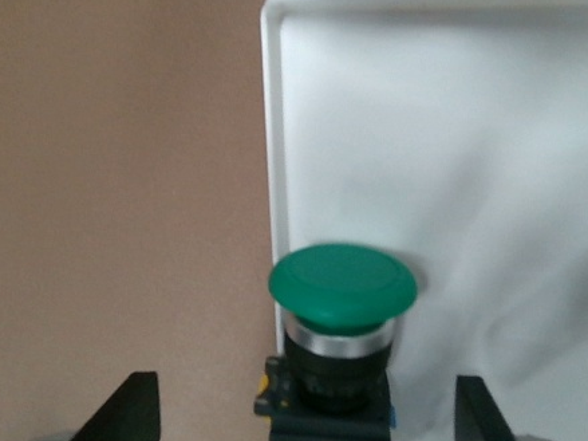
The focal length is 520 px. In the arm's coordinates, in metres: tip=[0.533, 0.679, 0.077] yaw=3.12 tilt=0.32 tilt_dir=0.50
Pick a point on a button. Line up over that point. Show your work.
Button: at (340, 381)
Going straight down, the gripper lands at: (317, 380)
Offset right in the picture ≈ 0.007 m
Offset up in the picture ≈ -0.001 m
Picture right, in the arm's axes = (cos(yaw), sin(yaw)) = (cos(3.12), sin(3.12)) = (-1.000, 0.022)
Picture up, in the arm's axes = (-sin(yaw), cos(yaw)) = (-0.022, -1.000)
Move = offset right × picture right + offset up × picture up = 0.007 × (-1.000, 0.022) + (-0.001) × (-0.022, -1.000) = (-0.007, 0.001) m
Goal = tip + move = (0.533, 0.679) + (-0.007, 0.001) = (0.526, 0.680) m
Distance to move = √((-0.007)² + 0.001²) = 0.007 m
Lined up before moving (within 0.02 m)? 0.007 < 0.02, so yes
